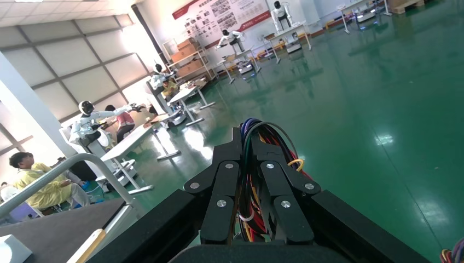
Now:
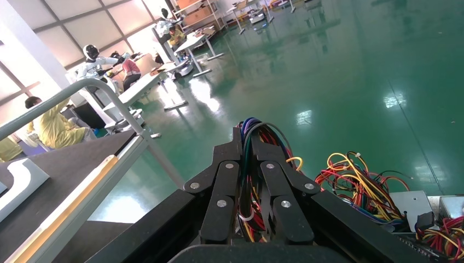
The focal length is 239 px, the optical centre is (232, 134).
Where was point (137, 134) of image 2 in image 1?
[127, 203]
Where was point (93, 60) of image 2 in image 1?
[88, 115]
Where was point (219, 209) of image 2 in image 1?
on the gripper
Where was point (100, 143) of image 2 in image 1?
[88, 212]
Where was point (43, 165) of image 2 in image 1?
[26, 237]
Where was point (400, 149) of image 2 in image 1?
[392, 195]
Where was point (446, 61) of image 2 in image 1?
[421, 106]
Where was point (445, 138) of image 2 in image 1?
[433, 182]
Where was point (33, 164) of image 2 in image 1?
[15, 240]
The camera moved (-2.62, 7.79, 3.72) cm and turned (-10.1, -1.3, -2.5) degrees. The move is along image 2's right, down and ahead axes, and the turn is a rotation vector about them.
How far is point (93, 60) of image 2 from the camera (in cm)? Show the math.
In image 1: (88, 115)
Lens distortion: small
With the camera's turn undone = (88, 115) rotated by (10.1, 1.3, 2.5) degrees = (93, 66)
Parallax in y = 66 - 60 = 6 px, too small to triangulate
Estimated depth: about 365.8 cm
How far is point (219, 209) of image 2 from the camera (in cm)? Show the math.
In image 1: it moves with the camera, so can't triangulate
Estimated depth: about 9.1 cm
